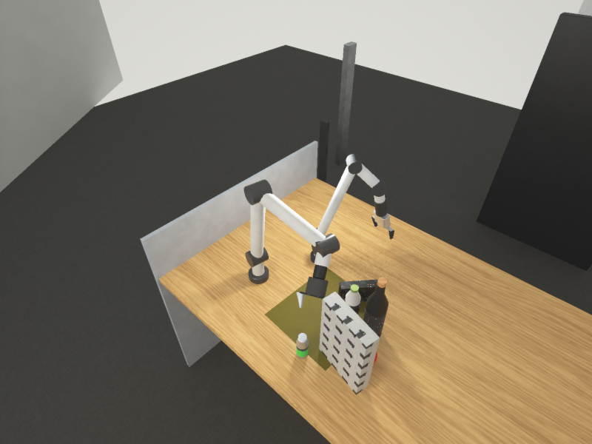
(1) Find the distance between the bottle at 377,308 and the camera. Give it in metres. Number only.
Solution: 1.30
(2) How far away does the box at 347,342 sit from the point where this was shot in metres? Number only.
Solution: 1.17
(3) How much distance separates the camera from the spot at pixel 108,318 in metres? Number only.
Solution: 2.40
